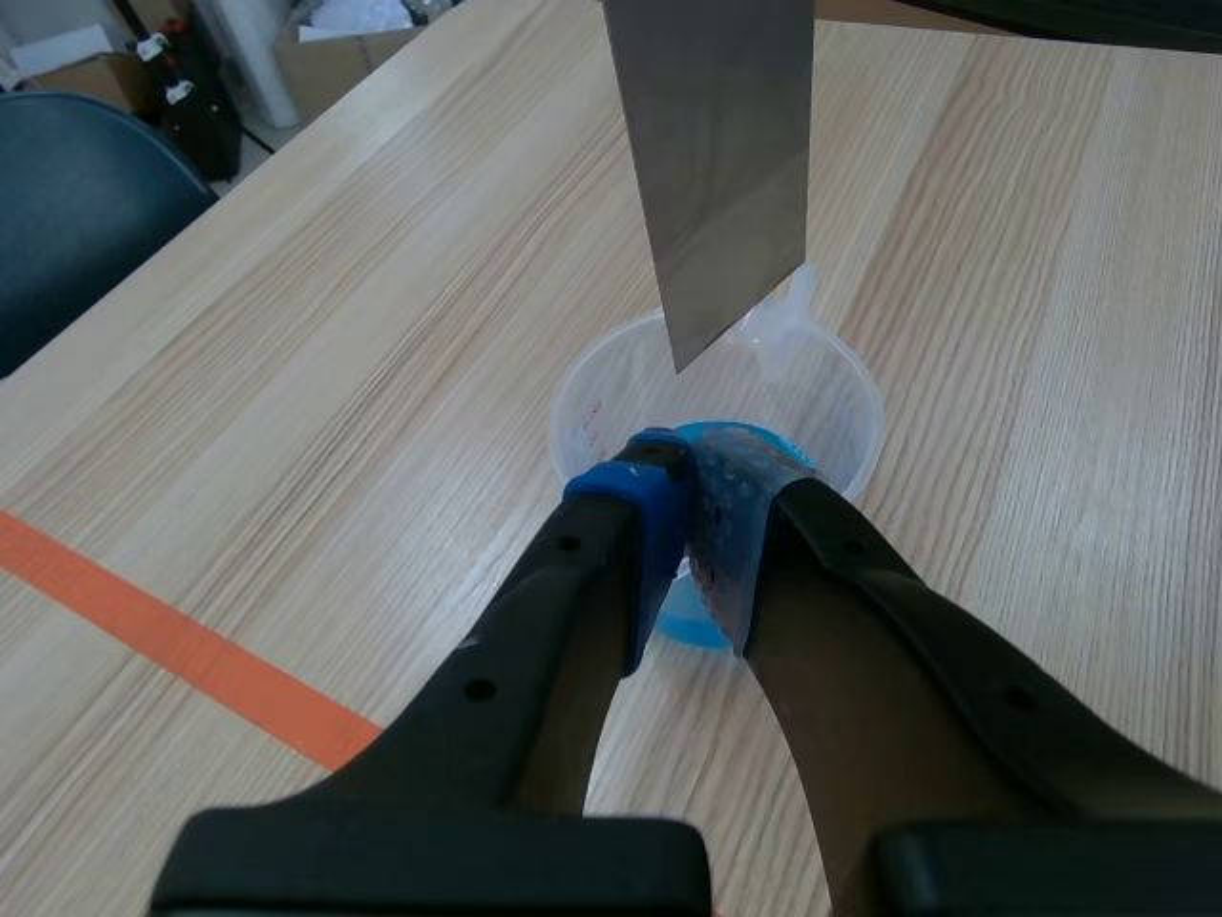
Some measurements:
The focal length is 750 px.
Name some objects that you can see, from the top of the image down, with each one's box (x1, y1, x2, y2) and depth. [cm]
1. cardboard box: [275, 13, 424, 122], 193.2 cm
2. cardboard box: [36, 53, 162, 115], 173.2 cm
3. dark blue chair: [0, 92, 216, 378], 47.0 cm
4. clear plastic cup: [552, 264, 886, 646], 24.8 cm
5. orange tape strip: [0, 510, 380, 770], 27.5 cm

